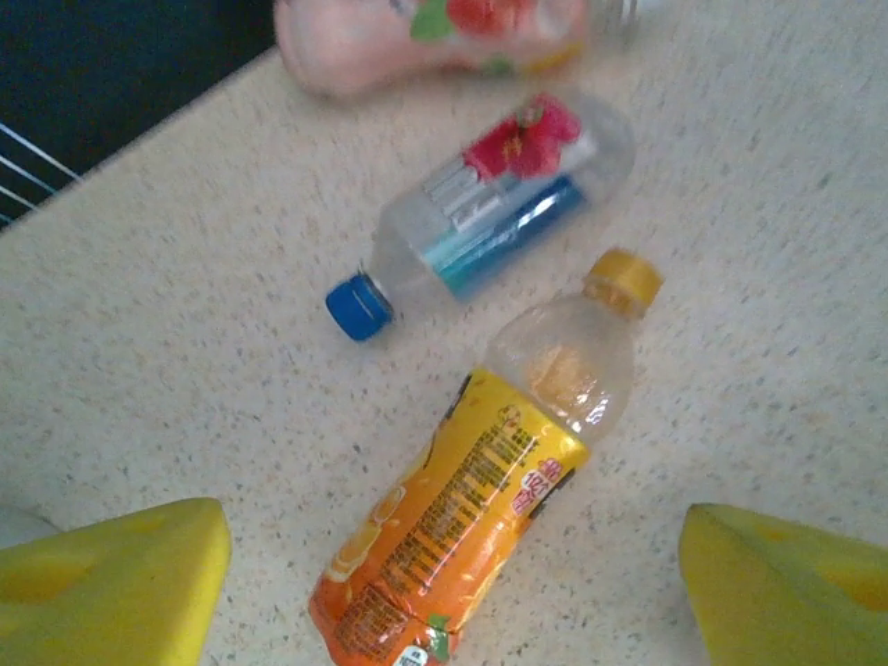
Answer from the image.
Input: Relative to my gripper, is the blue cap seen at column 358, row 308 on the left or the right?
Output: Left
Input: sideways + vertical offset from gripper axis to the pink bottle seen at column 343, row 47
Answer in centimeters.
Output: Left 6.1 cm, then up 7.8 cm
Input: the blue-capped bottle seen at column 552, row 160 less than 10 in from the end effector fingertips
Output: Yes
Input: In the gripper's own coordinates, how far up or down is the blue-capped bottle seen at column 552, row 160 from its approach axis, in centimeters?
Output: Up 3.2 cm
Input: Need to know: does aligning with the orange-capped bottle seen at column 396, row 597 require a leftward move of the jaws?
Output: Yes
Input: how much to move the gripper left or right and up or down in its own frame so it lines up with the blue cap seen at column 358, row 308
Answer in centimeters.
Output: Left 4.5 cm, then down 3.4 cm
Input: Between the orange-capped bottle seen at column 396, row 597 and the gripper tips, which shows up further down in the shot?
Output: The orange-capped bottle seen at column 396, row 597
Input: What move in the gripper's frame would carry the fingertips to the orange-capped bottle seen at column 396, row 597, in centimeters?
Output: Left 2.0 cm, then down 10.6 cm, then forward 6.6 cm
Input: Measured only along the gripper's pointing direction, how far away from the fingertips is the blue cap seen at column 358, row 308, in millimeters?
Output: 166 mm
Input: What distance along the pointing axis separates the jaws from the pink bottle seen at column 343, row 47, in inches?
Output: 10.4 in
